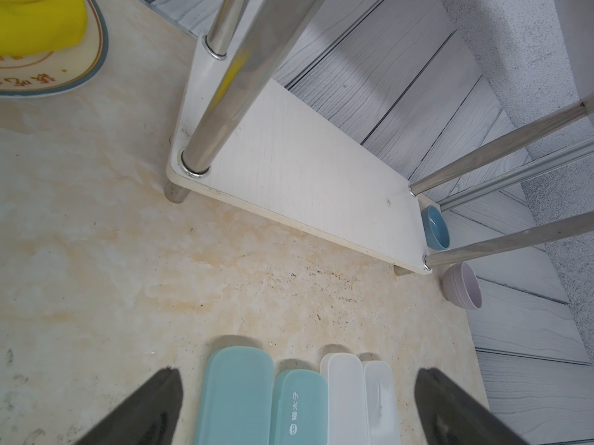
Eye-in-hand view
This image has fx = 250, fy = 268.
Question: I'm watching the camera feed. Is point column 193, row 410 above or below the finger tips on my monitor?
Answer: Below.

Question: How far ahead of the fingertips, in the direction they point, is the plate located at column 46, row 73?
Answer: Approximately 8.1 in.

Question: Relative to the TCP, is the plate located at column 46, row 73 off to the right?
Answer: No

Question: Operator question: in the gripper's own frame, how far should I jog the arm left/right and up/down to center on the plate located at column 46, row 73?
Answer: 8.8 in to the left, then 4.1 in up.

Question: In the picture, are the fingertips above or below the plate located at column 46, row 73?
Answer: Below.

